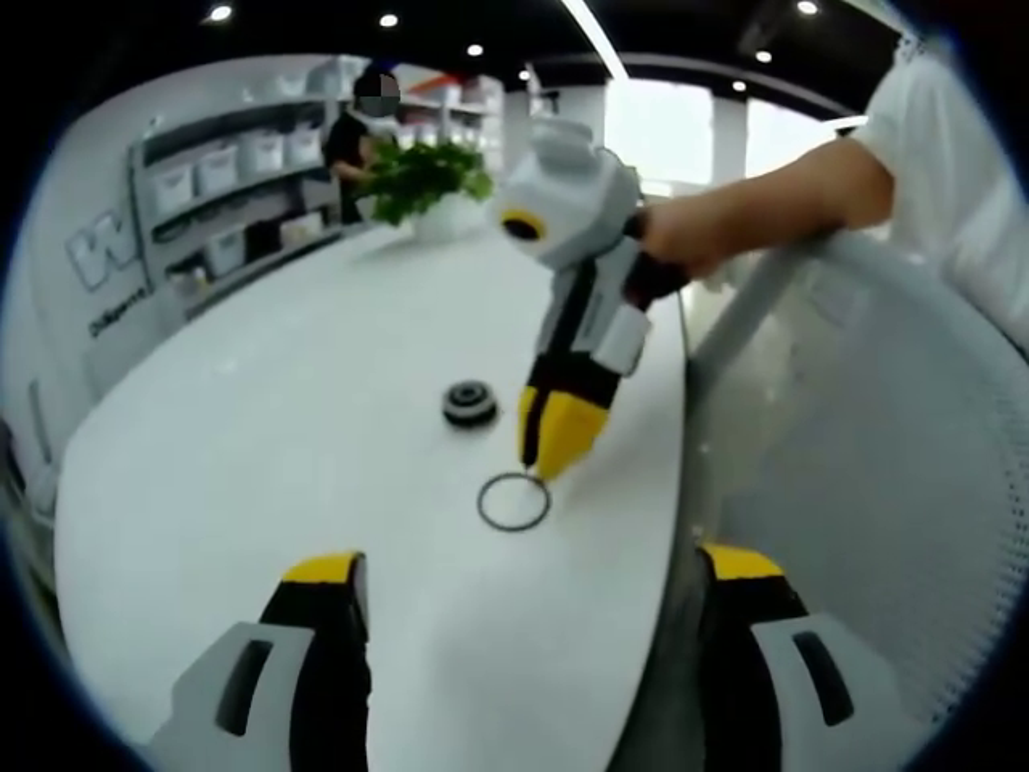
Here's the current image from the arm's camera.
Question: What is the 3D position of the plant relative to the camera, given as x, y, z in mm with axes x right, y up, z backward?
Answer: (-262, 516, -656)

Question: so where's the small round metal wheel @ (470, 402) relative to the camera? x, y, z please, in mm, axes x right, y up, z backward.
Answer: (-40, -4, -255)

